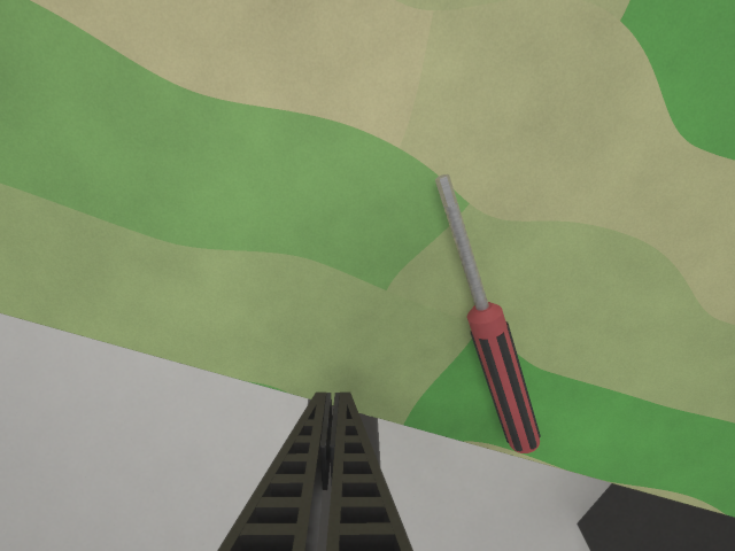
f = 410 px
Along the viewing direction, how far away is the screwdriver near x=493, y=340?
15.2 cm

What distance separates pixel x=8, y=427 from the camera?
119.5 cm

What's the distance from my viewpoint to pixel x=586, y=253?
15.4 cm

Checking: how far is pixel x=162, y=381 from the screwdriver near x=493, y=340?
119.3 cm

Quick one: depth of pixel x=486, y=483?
133.4 cm

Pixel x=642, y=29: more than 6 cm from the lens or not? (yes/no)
Yes

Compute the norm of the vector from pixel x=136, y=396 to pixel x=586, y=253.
129.2 cm

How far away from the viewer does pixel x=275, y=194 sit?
14.2 cm

